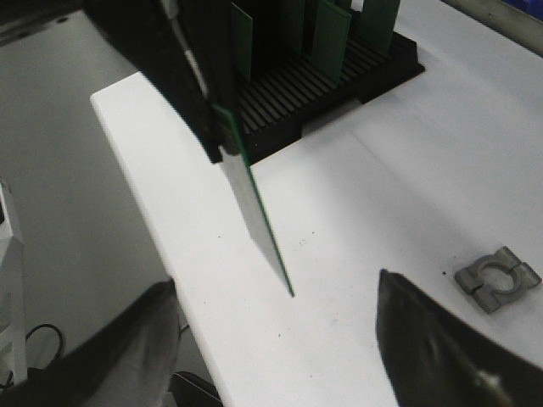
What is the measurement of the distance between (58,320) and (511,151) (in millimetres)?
1285

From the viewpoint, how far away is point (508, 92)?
1.536 feet

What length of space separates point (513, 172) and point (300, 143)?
21.6 centimetres

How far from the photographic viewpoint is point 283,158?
47.0 centimetres

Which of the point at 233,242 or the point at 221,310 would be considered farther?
the point at 233,242

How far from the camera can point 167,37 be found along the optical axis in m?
0.146

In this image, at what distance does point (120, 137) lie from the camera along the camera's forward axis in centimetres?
53.5

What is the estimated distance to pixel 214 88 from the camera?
161 mm

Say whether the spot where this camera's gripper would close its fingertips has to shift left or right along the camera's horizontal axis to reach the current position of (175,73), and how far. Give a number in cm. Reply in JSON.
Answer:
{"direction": "left", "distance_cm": 3.7}

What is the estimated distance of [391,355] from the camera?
10.5 cm

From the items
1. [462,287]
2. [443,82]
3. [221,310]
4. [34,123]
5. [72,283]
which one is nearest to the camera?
[462,287]

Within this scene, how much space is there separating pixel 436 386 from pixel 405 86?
47.3 cm

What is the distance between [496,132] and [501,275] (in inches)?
6.46

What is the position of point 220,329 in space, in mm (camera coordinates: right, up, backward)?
(-43, -119, -368)

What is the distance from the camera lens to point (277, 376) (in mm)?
338

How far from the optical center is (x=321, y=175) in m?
0.448

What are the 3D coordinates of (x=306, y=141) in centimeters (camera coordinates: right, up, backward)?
(4.3, 6.1, -47.9)

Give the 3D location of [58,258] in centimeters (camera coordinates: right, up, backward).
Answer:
(-69.4, -21.3, -139.3)

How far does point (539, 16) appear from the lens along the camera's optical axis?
474 millimetres

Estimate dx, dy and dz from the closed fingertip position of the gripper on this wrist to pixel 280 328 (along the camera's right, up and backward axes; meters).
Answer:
(0.007, -0.084, -0.243)

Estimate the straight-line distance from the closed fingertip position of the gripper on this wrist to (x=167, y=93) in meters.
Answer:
0.088

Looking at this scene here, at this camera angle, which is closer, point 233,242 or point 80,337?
point 233,242

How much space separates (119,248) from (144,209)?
98.8cm

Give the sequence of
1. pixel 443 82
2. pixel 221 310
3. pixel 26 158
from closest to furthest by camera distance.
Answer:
pixel 221 310, pixel 443 82, pixel 26 158

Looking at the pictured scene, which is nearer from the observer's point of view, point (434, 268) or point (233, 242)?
point (434, 268)

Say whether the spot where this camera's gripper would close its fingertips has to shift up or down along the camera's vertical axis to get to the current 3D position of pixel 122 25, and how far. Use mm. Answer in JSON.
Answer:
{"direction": "up", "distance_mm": 88}

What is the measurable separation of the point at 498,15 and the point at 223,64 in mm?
498
